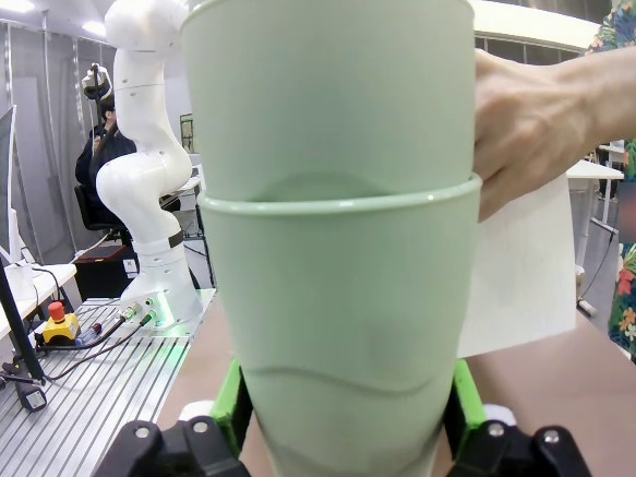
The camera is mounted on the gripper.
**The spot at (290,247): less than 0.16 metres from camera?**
Yep

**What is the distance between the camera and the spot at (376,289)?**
0.08 metres

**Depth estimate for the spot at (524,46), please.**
5.46 metres

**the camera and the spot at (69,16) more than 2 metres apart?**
Yep

